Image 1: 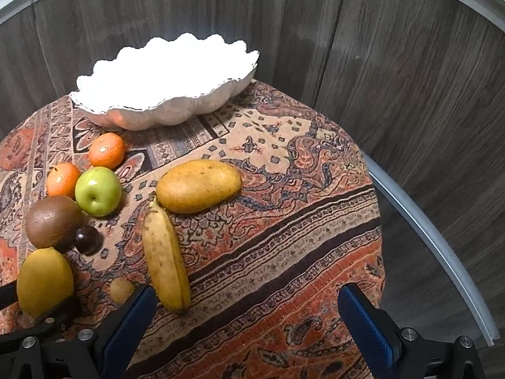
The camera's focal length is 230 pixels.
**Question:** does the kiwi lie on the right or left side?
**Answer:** left

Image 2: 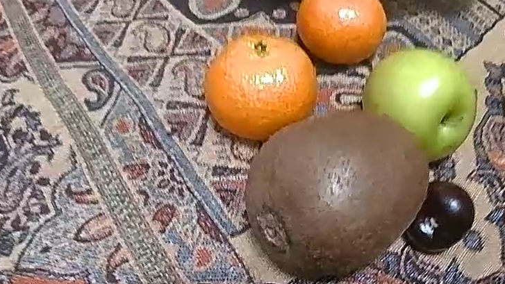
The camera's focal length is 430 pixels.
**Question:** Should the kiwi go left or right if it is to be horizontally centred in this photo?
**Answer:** left

